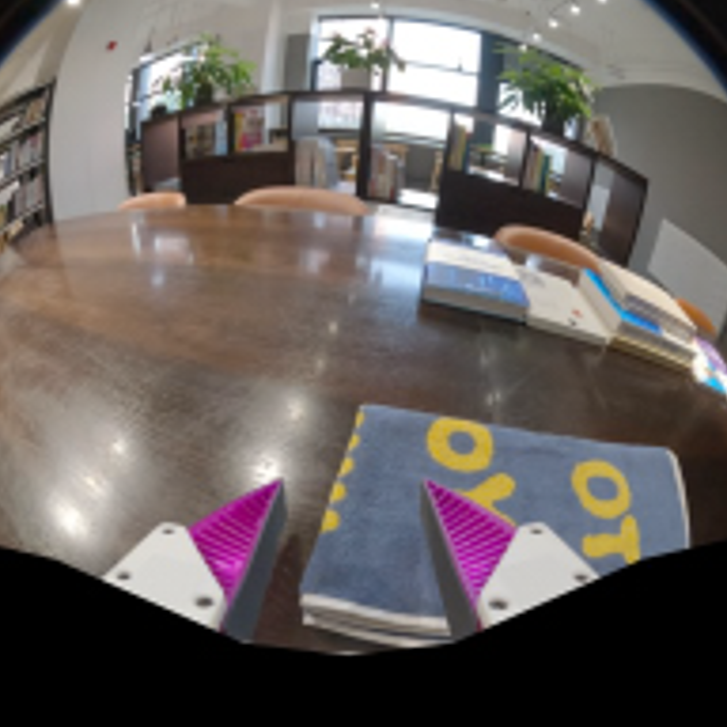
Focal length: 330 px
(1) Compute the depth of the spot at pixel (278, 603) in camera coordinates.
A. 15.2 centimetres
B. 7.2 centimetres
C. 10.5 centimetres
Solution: A
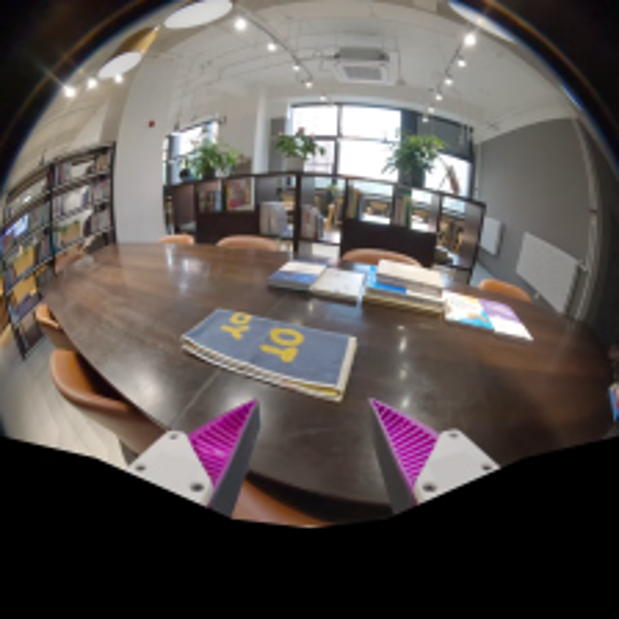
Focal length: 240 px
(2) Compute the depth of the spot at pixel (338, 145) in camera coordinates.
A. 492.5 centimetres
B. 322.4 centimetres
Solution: A
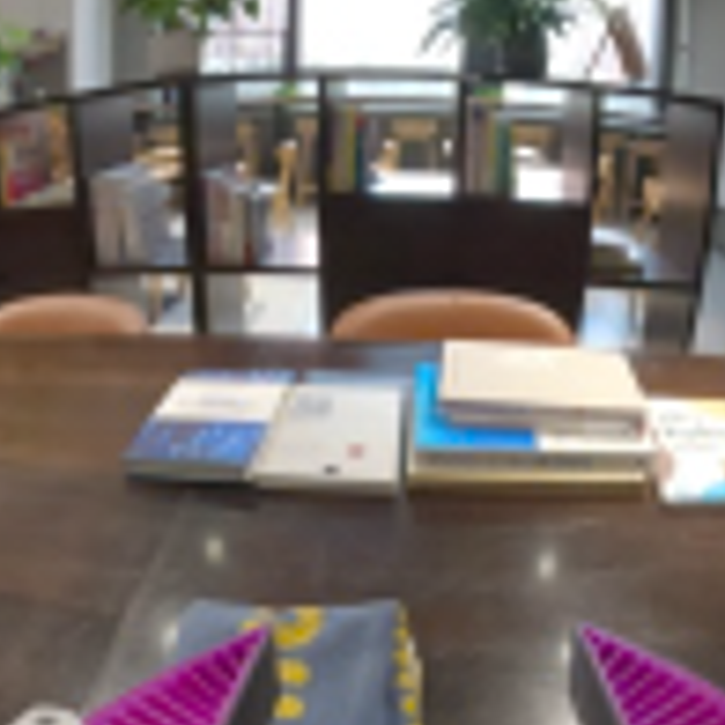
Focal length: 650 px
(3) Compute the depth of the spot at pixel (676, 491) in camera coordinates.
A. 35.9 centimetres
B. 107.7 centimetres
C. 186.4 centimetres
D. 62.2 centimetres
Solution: D
